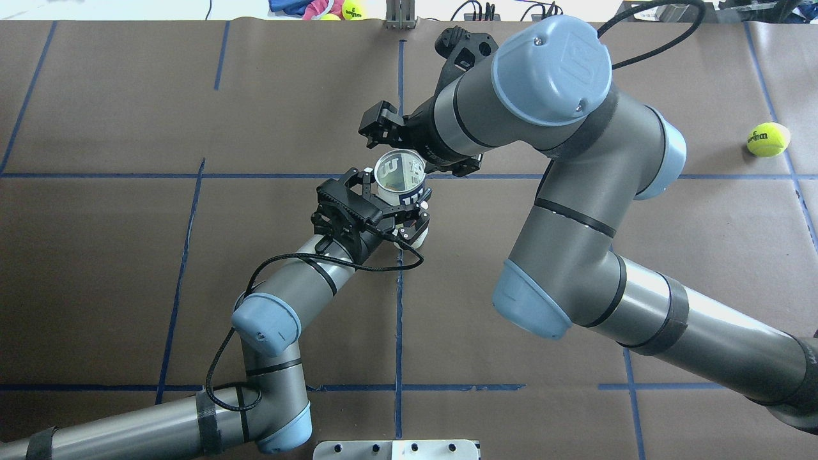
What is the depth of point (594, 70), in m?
0.317
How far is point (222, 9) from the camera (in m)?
1.188
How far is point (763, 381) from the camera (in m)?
0.419
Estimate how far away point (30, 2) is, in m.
1.179
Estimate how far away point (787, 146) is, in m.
0.879
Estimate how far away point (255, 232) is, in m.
0.854
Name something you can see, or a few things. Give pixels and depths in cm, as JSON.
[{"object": "spare tennis ball on desk", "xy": [351, 9], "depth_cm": 112.6}, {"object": "aluminium frame post", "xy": [400, 14], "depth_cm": 99.2}, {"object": "pink cloth", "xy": [316, 7], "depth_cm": 116.3}, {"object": "blue cloth", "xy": [294, 8], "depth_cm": 117.1}]
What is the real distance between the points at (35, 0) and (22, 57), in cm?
33.0
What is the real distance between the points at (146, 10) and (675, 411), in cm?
151.1
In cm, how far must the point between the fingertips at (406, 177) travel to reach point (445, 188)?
20.7
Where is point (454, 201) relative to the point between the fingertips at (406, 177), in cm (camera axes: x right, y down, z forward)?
9.3, 2.5, 18.4
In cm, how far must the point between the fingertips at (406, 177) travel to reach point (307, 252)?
21.5
